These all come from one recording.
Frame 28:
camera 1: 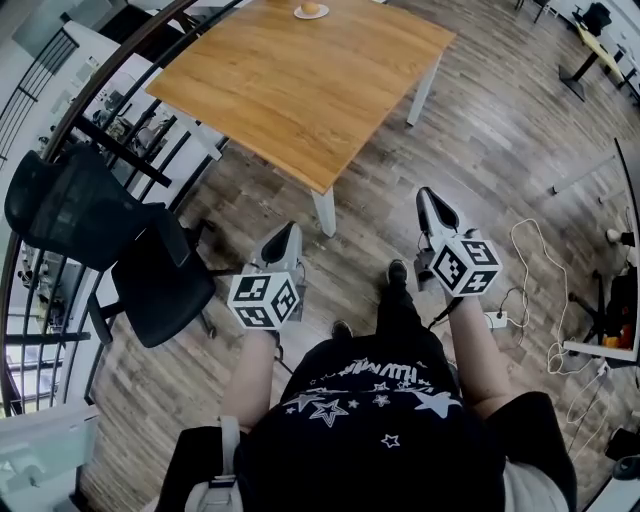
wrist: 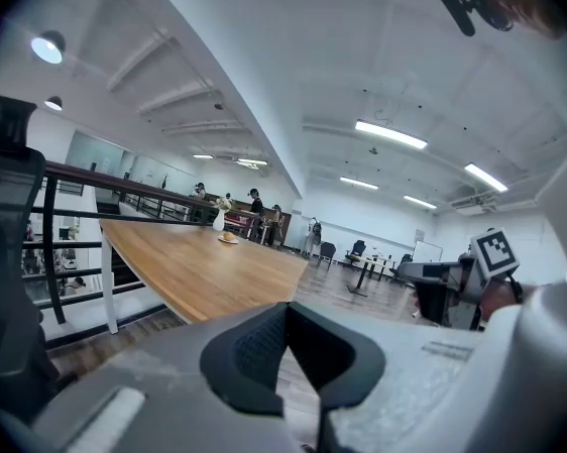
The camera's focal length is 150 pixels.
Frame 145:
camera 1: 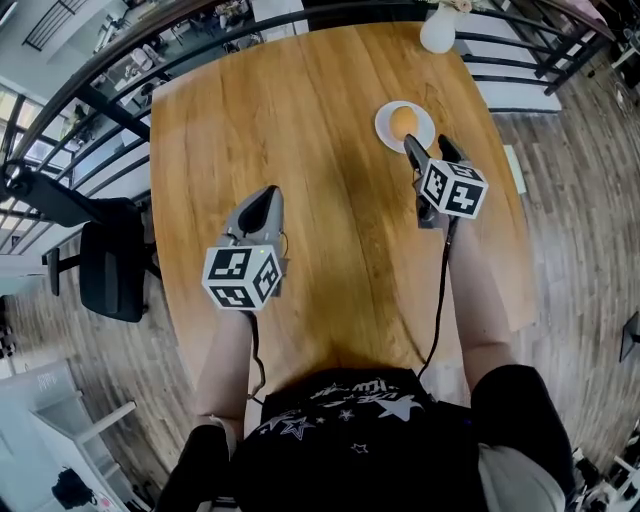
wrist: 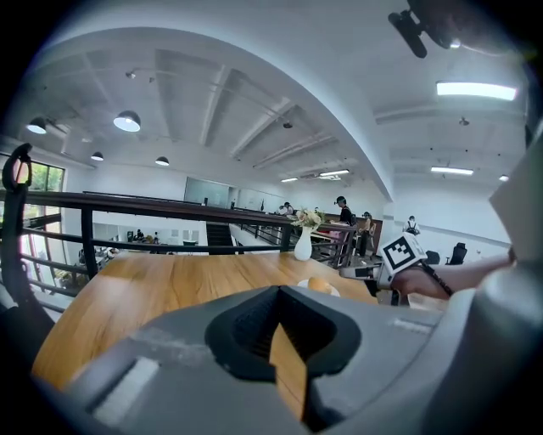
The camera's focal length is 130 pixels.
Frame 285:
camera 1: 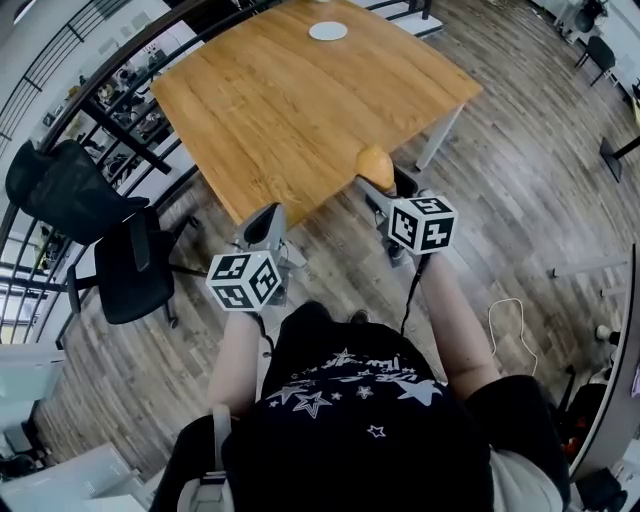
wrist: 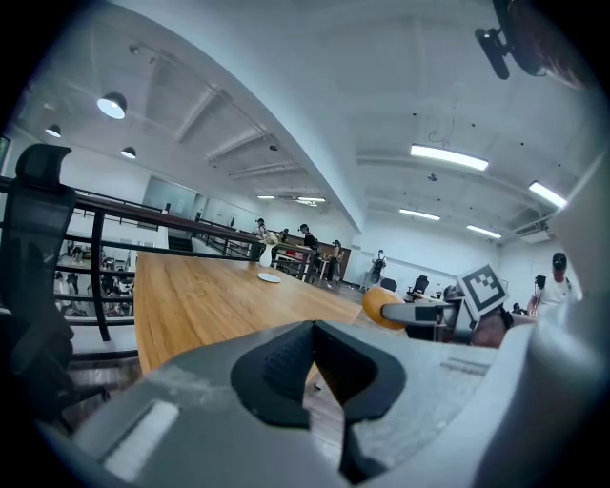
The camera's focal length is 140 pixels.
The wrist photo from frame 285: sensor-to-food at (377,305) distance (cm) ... 22
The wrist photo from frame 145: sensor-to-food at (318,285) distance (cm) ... 38
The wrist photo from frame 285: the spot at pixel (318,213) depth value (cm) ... 607
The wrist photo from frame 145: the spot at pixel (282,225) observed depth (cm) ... 93
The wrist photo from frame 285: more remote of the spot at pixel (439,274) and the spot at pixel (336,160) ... spot at pixel (439,274)
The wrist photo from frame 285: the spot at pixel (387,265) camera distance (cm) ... 492
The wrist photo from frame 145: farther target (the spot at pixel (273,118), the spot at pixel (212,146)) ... spot at pixel (212,146)
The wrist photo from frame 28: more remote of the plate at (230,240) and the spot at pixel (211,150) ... spot at pixel (211,150)
